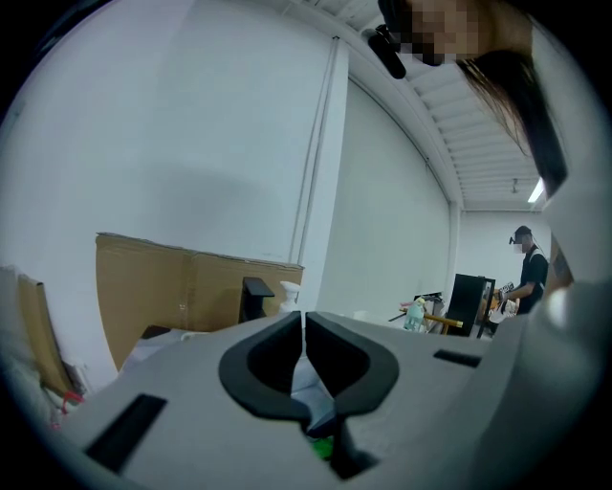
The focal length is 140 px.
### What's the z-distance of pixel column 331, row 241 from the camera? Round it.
Roughly 78 centimetres.

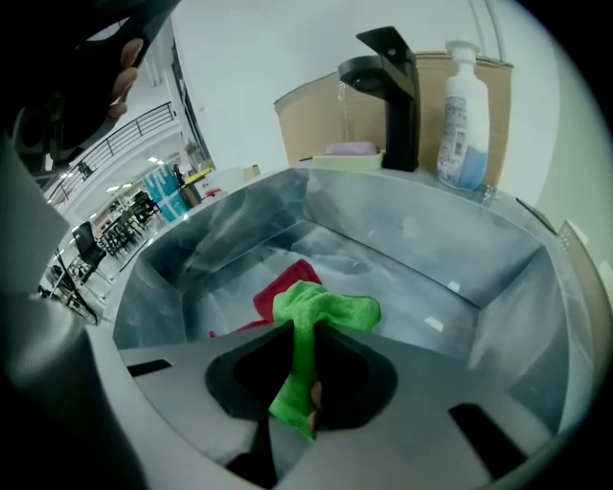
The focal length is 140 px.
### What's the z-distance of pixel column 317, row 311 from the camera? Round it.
Roughly 10 centimetres.

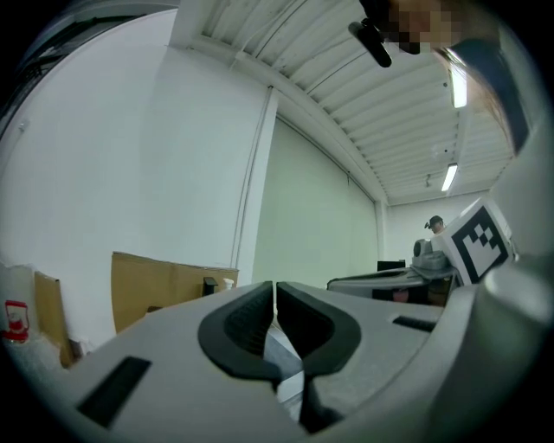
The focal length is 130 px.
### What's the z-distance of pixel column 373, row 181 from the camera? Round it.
Roughly 274 centimetres.

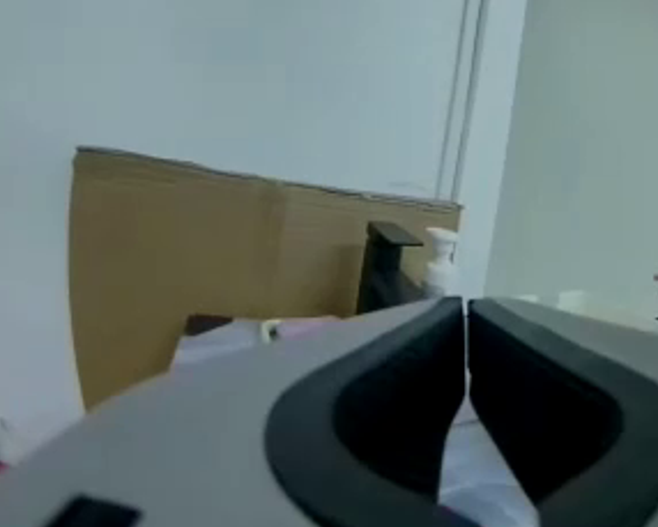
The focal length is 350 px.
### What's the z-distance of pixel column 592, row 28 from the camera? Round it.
Roughly 69 centimetres.

